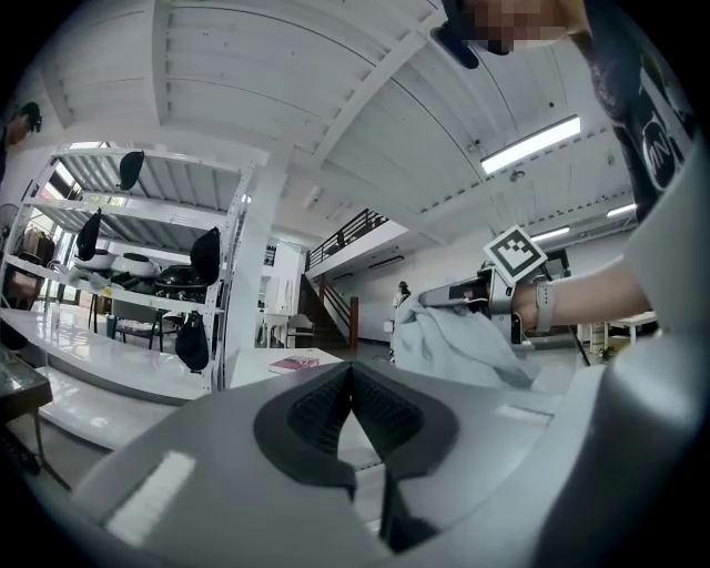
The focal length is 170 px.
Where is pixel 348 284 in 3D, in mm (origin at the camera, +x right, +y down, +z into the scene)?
(-145, 105, 6402)

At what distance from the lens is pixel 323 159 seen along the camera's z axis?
1627mm

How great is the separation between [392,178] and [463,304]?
245.3 centimetres

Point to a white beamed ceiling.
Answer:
(276, 100)

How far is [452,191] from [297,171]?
2.26 meters

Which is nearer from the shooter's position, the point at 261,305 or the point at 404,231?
the point at 404,231

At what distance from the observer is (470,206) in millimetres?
2482

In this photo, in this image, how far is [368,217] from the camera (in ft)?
15.00

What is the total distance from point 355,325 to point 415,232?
8.365 ft

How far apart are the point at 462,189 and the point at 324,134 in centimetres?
211.2

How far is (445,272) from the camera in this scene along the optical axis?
11.836 ft

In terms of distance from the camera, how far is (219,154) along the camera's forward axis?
129.4 centimetres

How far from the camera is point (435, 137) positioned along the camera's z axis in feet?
4.62

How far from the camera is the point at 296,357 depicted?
0.87 meters

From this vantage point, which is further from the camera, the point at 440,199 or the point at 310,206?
the point at 310,206

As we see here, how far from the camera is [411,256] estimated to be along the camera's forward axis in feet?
14.50

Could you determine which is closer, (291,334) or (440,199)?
(440,199)

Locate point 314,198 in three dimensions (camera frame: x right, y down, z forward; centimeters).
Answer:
(-158.3, -349.1, 645.0)
